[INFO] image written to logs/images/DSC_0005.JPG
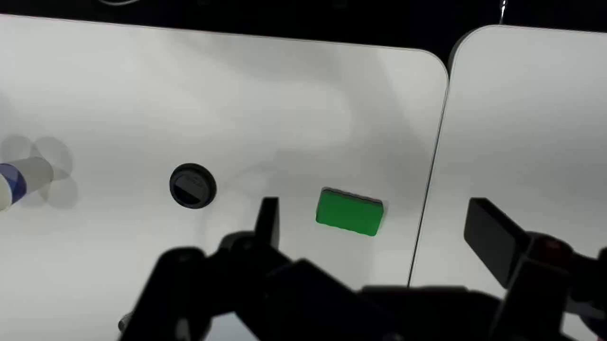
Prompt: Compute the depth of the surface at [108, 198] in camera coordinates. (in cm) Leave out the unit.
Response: 60.8

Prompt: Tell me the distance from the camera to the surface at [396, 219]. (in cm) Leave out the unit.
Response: 58.7

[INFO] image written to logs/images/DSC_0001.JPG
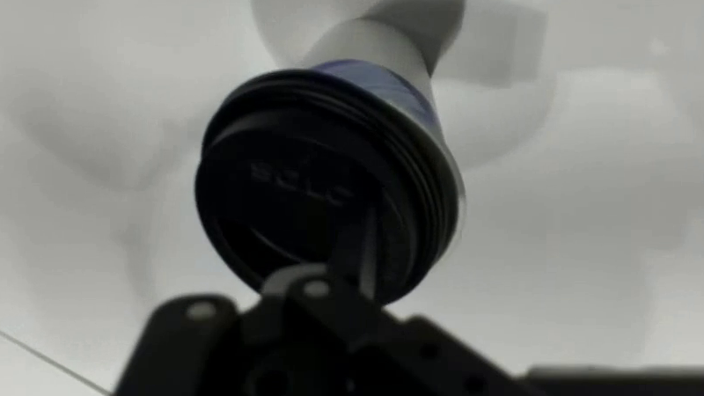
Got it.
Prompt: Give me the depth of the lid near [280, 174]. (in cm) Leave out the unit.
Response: 17.1

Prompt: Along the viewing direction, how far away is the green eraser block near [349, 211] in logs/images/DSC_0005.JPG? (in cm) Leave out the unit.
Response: 57.5

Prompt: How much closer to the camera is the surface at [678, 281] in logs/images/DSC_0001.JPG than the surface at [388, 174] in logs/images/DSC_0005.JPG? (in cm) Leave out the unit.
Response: 24.4

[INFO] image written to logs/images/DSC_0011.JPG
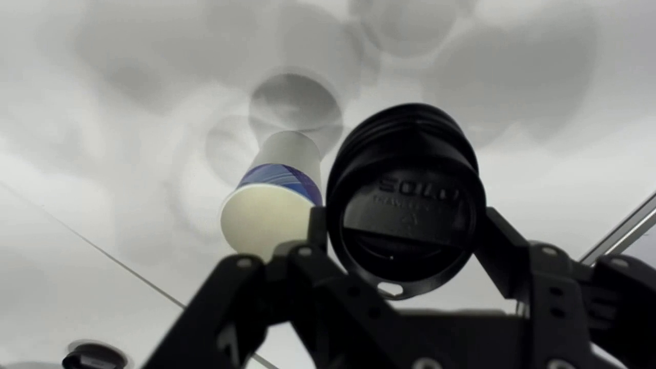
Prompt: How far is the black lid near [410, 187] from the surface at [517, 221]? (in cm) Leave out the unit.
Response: 27.0

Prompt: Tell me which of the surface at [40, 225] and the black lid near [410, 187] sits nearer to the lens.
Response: black lid near [410, 187]

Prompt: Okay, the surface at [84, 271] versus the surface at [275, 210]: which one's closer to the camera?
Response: surface at [275, 210]

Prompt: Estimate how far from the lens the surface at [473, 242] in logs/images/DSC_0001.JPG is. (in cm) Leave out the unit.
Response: 31.6

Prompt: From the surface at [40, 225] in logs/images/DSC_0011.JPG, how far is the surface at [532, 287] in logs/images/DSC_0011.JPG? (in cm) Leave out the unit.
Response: 45.1

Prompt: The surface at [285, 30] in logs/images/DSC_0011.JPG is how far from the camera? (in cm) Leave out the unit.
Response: 26.5

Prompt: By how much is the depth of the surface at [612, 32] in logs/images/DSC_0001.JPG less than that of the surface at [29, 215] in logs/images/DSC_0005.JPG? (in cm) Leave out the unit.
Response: 38.4

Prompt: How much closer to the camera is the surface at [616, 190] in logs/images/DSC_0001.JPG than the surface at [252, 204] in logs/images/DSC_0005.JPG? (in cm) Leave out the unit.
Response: 30.5

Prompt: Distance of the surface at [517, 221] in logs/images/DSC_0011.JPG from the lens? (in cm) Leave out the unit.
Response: 36.2

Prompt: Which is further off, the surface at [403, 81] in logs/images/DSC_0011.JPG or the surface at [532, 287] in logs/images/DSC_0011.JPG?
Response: surface at [403, 81] in logs/images/DSC_0011.JPG

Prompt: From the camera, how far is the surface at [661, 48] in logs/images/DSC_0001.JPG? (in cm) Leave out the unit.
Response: 25.0

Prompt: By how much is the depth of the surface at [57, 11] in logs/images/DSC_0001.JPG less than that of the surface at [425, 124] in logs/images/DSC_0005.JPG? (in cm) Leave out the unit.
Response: 26.8

